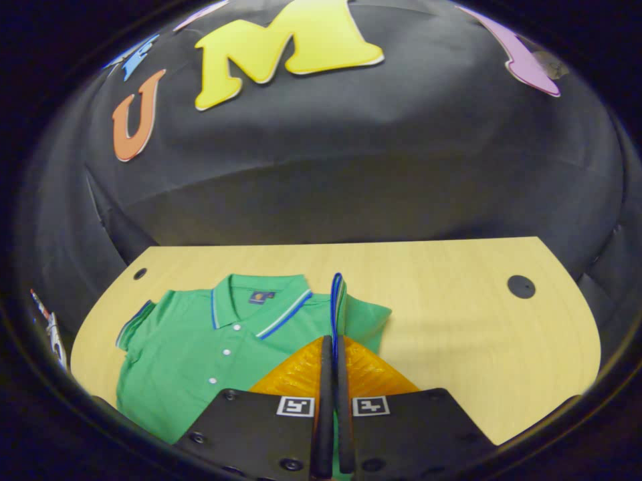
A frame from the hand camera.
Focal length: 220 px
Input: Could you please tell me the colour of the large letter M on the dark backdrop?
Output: The large letter M is yellow.
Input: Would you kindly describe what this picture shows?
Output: A gripper with orange pads is holding part of a green polo shirt over a light wooden table, with colourful letters on a black backdrop behind it.
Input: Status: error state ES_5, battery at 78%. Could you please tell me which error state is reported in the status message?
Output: Error state ES_5
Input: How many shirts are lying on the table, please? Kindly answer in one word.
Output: One
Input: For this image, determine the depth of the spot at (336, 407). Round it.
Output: 6 centimeters
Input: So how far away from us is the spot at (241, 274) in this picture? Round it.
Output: 37 centimeters
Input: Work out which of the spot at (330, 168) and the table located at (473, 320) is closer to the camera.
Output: The table located at (473, 320)
